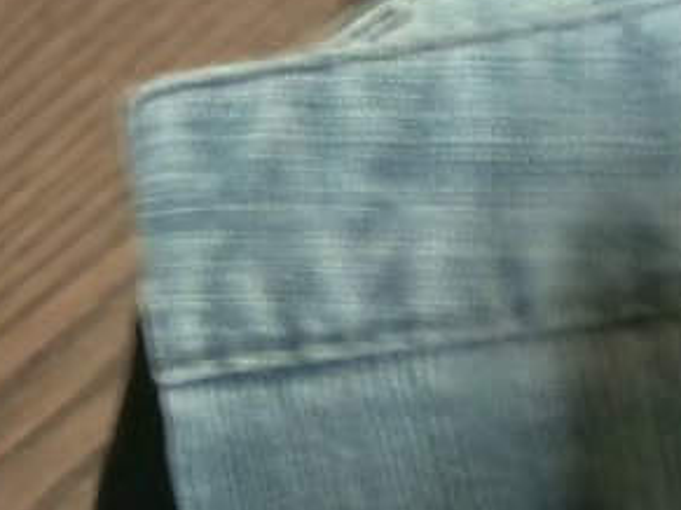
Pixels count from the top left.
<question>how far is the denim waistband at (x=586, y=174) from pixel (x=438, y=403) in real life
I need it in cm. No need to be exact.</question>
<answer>4 centimeters</answer>
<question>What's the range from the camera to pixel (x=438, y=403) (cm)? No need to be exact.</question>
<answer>10 centimeters</answer>
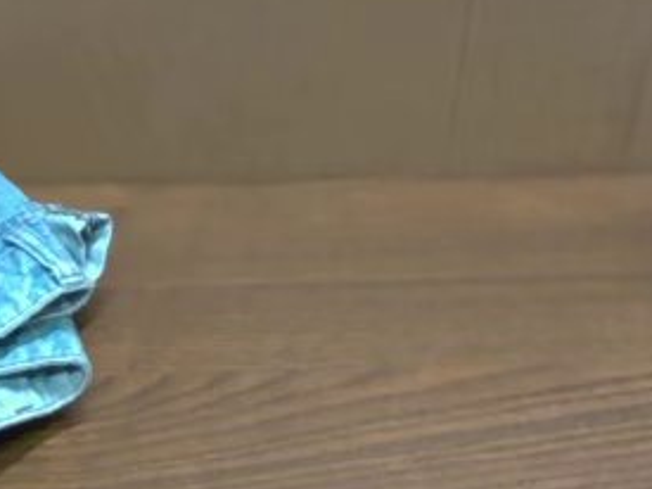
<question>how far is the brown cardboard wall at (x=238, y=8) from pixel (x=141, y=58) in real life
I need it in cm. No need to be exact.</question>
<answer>8 centimeters</answer>
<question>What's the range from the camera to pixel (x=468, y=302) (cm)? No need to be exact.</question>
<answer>48 centimeters</answer>
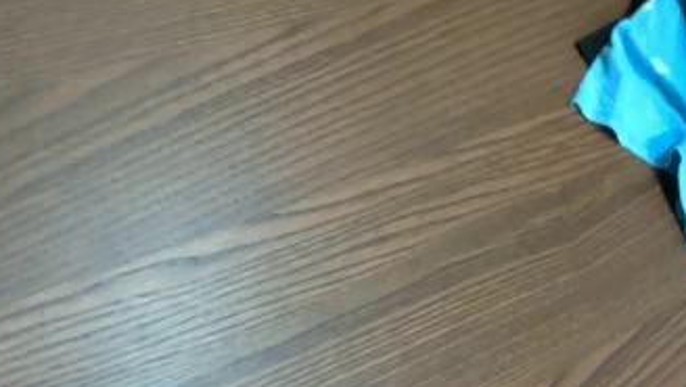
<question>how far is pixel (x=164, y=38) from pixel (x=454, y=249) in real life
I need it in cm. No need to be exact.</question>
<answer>23 centimeters</answer>
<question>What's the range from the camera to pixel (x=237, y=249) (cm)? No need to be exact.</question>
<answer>40 centimeters</answer>
